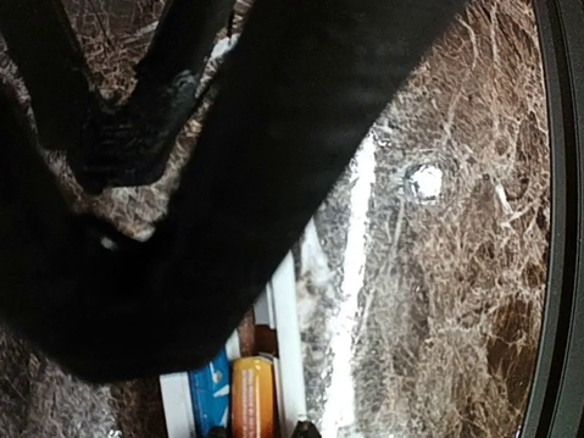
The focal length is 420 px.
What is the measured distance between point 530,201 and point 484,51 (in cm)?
6.0

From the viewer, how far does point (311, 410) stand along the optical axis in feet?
0.390

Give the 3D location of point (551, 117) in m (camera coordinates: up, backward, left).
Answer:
(0.041, -0.148, -0.109)

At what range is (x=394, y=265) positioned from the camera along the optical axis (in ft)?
0.419

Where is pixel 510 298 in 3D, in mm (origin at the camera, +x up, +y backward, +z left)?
(-28, -136, -79)

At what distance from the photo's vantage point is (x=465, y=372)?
130 mm

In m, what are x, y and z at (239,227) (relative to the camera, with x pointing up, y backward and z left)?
(-0.001, -0.028, 0.004)

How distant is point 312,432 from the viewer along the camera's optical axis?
83 millimetres

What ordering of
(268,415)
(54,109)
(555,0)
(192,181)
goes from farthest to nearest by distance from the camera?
(555,0)
(268,415)
(54,109)
(192,181)

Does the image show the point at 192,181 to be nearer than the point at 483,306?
Yes

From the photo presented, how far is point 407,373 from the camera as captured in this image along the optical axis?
0.413ft

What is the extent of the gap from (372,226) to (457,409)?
7.2 centimetres

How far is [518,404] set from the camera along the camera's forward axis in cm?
13.4

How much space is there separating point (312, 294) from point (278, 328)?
0.025 meters

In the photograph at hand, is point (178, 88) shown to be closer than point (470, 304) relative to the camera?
Yes

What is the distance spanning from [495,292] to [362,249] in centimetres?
5.4

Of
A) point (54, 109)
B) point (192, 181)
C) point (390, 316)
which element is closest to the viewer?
point (192, 181)

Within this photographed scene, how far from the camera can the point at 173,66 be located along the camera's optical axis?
0.218 feet

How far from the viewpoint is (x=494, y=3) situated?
148 millimetres

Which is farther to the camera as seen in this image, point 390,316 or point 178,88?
point 390,316

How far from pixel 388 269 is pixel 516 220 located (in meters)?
0.056

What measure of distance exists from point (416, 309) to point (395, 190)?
0.125ft

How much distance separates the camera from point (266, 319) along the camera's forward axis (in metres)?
0.103
